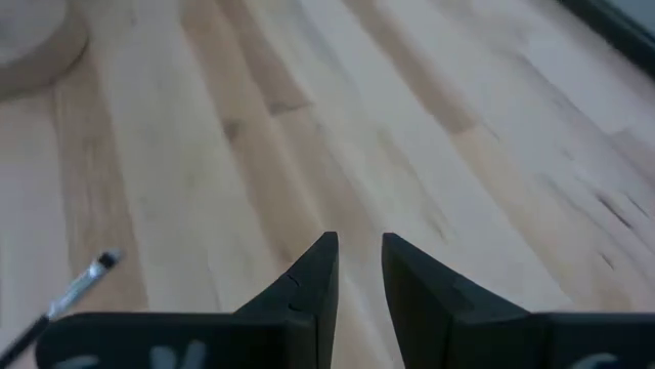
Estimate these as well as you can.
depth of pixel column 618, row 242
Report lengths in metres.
~0.247 m.

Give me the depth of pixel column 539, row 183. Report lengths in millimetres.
~269 mm.

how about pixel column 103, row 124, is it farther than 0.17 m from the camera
Yes.

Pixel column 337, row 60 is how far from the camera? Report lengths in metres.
~0.332 m.

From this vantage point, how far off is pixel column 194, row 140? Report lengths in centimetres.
~28.5 cm.

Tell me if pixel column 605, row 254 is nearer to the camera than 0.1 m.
No.

